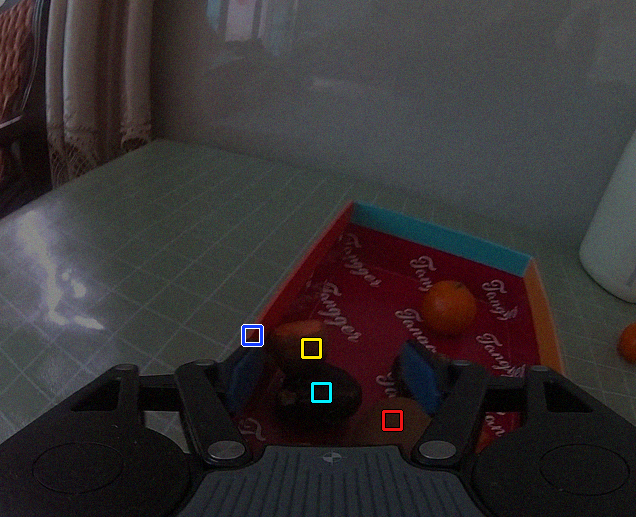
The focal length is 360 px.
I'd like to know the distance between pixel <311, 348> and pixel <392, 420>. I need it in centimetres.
5.4
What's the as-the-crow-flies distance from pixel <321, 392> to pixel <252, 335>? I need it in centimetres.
4.3
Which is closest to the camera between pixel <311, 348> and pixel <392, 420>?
pixel <392, 420>
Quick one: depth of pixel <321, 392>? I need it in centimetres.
16.5
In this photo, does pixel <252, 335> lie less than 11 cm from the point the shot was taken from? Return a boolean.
False
